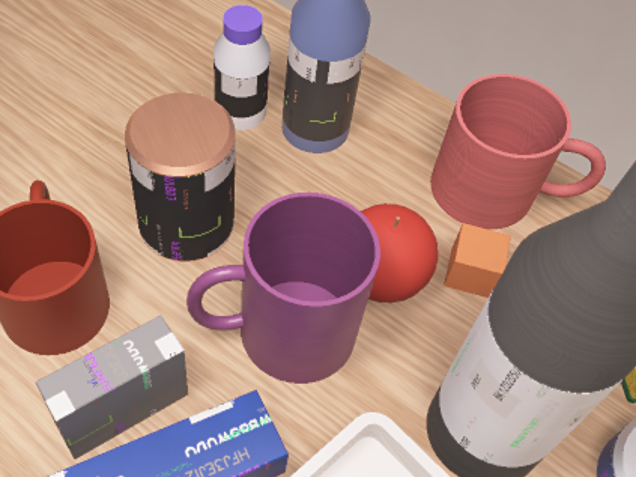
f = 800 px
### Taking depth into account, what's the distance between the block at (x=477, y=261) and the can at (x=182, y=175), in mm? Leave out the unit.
219

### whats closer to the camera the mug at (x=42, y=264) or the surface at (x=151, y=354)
surface at (x=151, y=354)

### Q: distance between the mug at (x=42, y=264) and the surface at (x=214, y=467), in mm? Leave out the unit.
212

